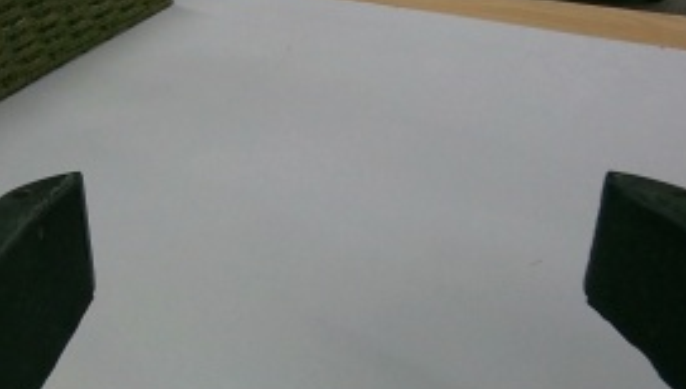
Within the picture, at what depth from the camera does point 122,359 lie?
0.237 m

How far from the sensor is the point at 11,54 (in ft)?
1.356

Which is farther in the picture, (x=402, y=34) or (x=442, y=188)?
(x=402, y=34)

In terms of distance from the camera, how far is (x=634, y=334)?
3.63 inches

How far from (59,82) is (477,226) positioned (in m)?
0.358

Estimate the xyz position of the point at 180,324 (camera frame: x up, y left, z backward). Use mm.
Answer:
(-59, 75, -248)

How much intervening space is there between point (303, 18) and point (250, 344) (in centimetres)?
32.3

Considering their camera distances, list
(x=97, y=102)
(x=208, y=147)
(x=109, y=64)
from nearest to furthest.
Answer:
(x=208, y=147), (x=97, y=102), (x=109, y=64)

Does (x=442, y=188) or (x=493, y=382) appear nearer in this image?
(x=493, y=382)

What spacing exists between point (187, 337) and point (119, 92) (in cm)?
24.6

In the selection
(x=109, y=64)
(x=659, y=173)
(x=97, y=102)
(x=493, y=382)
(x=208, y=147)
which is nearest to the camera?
(x=493, y=382)

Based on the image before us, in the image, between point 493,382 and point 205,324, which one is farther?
point 205,324

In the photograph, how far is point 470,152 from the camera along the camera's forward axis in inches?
12.57

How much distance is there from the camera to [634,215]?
0.291ft

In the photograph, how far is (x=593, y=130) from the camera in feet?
1.063

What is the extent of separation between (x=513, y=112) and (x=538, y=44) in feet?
0.290

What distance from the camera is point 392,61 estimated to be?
15.92 inches

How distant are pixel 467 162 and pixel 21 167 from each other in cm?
28.7

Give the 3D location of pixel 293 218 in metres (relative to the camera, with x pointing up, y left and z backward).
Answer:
(-0.012, 0.027, -0.292)

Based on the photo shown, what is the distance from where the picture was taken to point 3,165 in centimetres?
35.4

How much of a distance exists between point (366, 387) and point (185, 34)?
0.370m

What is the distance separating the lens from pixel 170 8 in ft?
1.723

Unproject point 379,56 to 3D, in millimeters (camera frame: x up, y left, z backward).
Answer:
(103, -27, -410)
